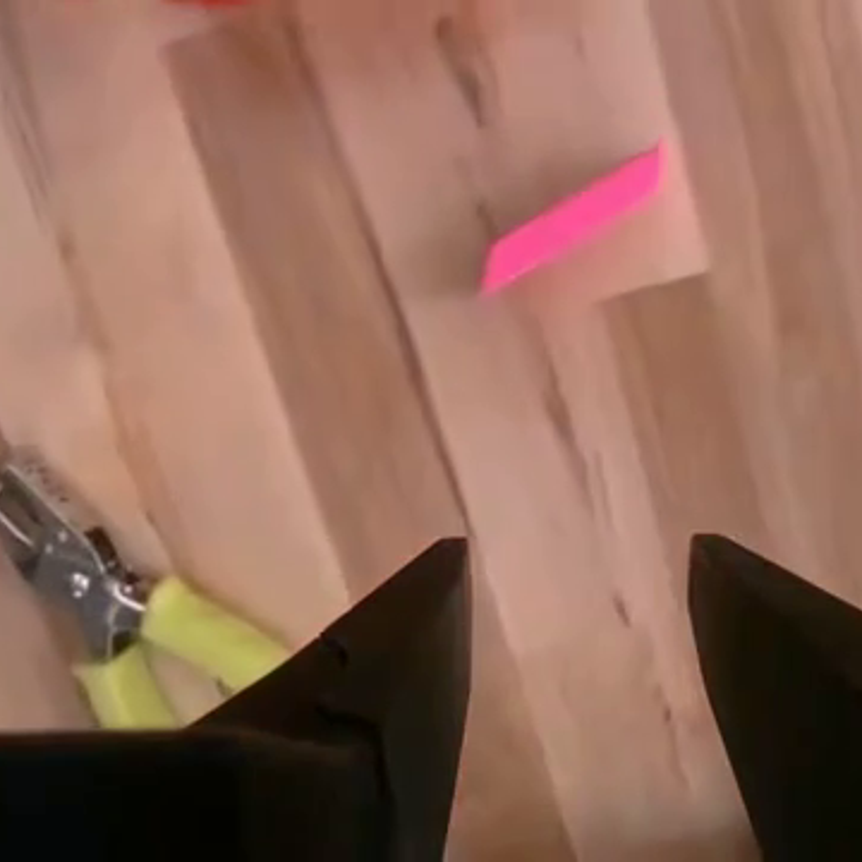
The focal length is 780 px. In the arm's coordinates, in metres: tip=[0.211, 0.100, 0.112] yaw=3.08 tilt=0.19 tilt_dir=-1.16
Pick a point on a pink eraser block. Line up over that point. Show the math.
Pink eraser block: pixel (618, 192)
Where the gripper would land: (595, 418)
Offset right in the image ≈ 0.004 m
Offset up in the image ≈ 0.062 m
Image right, in the arm's axes = (cos(yaw), sin(yaw)) = (cos(3.08), sin(3.08)) = (-0.998, 0.062)
Image up, in the arm's axes = (-sin(yaw), cos(yaw)) = (-0.062, -0.998)
Move = offset right · image right + offset up · image up = 0.004 · (-0.998, 0.062) + 0.062 · (-0.062, -0.998) = (-0.008, -0.062) m
New position = tip + move = (0.211, 0.100) + (-0.008, -0.062) = (0.203, 0.038) m
Length of the move = √((-0.008)² + (-0.062)²) = 0.063 m
Lined up to begin with (within 0.02 m)? 0.063 ≥ 0.02, so no
